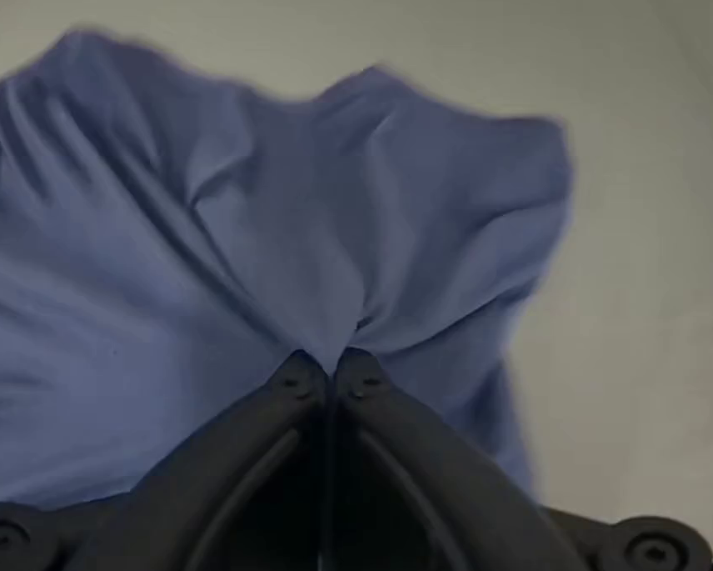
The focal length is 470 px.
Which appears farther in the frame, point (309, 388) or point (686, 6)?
point (686, 6)

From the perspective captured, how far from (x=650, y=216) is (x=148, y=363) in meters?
0.28

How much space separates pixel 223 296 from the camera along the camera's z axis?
213 mm

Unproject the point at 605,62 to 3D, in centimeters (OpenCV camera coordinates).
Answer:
(18.5, -15.0, 28.5)

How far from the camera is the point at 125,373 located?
0.20 m

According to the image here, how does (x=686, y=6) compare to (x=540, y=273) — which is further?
(x=686, y=6)

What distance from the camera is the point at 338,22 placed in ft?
0.95

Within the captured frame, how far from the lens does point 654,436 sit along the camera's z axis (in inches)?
7.93

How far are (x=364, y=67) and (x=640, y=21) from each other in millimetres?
250

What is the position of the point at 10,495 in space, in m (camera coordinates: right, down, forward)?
(-0.158, 0.112, 0.176)

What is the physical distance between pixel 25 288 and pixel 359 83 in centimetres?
22.4

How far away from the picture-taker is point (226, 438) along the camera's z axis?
82mm

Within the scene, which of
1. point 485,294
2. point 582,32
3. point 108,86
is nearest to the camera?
point 485,294

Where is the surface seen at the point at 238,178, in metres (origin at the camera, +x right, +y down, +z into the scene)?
(-0.061, -0.054, 0.234)

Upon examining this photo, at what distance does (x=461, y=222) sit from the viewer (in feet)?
0.77

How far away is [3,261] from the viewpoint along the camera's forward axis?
206mm

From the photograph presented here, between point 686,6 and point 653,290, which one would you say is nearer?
point 653,290

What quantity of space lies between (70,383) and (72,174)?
114 millimetres

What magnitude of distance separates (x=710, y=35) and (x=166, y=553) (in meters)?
0.49

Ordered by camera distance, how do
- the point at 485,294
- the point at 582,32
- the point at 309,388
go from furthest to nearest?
1. the point at 582,32
2. the point at 485,294
3. the point at 309,388

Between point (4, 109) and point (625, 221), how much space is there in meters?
0.40

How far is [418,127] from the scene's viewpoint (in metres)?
0.26

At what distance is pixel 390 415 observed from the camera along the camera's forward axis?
9.0 cm
